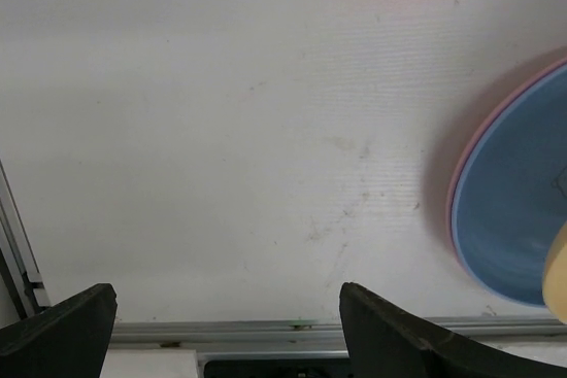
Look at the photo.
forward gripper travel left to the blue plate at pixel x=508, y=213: 13 cm
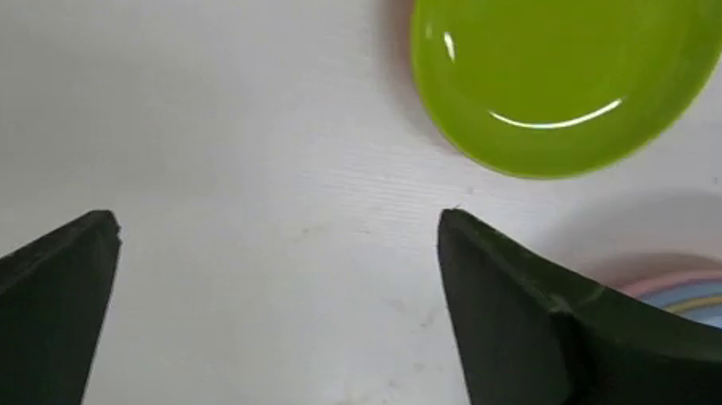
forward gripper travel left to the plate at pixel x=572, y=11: 16 cm
